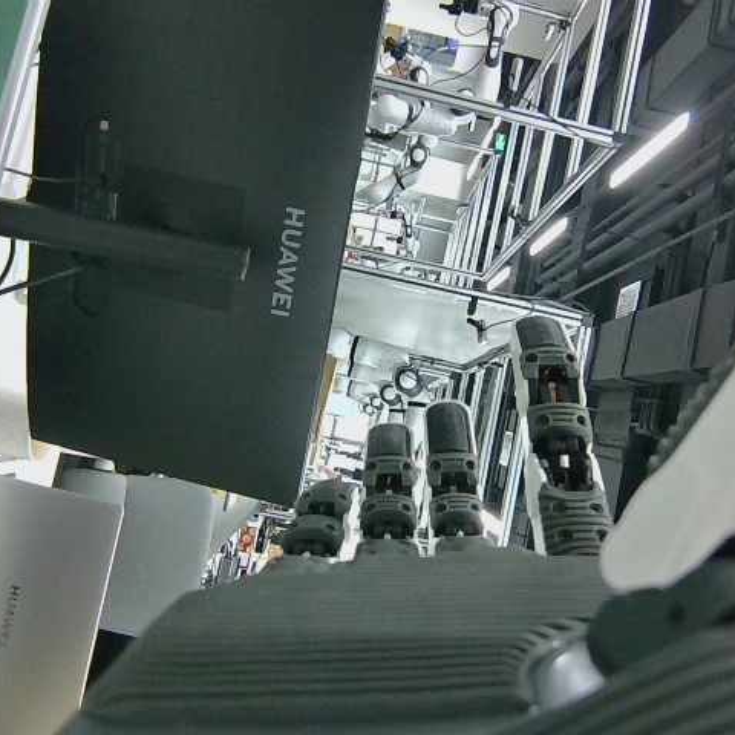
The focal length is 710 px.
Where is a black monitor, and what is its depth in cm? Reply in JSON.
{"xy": [193, 230], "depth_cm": 68.8}
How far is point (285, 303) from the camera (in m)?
0.716
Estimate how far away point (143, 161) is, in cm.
66.6
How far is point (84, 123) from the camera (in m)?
0.665
